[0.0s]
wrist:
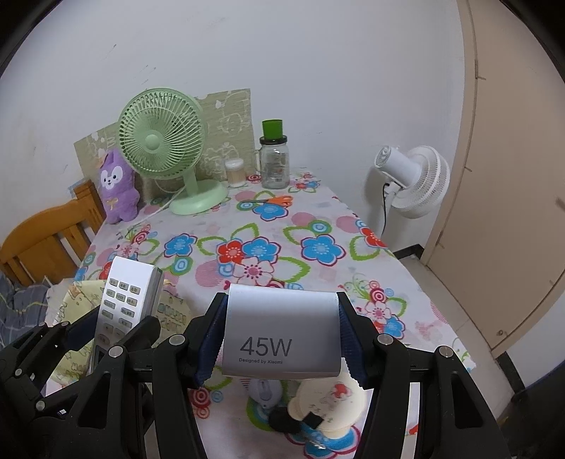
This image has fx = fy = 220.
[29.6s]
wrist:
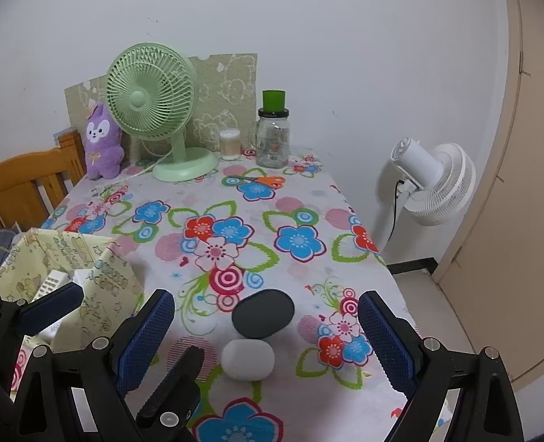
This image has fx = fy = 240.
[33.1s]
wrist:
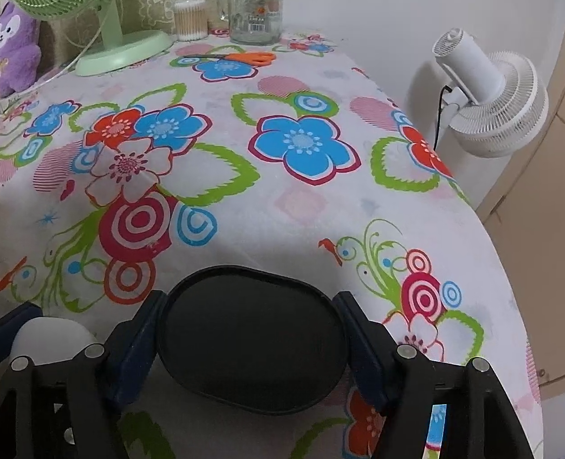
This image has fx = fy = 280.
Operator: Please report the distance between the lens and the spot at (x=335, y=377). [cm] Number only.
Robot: 8.7
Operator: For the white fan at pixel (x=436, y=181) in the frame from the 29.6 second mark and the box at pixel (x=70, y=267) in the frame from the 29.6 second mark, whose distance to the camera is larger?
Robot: white fan
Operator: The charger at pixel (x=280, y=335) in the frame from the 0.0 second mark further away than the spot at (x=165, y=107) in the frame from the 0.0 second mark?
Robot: No.
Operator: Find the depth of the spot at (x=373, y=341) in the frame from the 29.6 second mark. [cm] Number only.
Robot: 9.0
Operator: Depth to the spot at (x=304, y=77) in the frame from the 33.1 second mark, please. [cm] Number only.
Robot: 27.4
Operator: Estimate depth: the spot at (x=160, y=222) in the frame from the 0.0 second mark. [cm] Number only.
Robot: 49.6
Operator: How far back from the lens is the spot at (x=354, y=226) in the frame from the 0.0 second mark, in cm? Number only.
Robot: 43.8
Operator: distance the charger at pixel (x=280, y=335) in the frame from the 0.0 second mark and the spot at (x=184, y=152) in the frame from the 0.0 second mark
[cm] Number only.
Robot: 42.0
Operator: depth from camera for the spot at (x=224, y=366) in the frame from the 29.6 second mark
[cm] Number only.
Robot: 20.4
